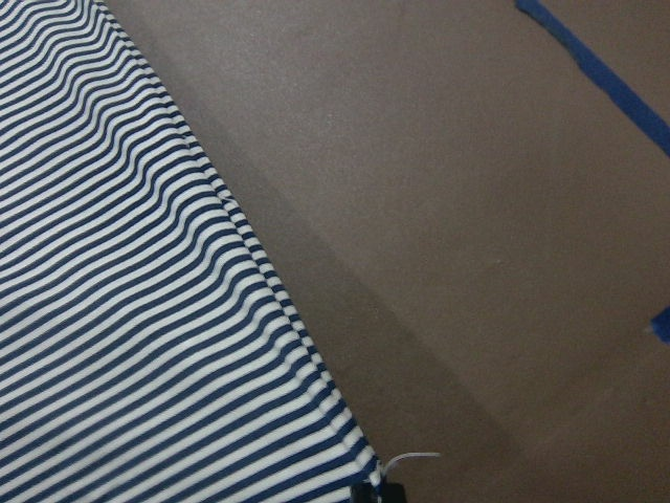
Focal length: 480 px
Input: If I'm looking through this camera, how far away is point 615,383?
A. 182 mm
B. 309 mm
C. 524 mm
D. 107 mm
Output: A
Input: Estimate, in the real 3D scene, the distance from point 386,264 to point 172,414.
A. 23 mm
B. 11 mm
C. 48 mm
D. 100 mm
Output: D
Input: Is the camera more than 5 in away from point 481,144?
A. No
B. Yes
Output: B
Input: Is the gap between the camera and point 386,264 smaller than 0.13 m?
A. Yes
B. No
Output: B
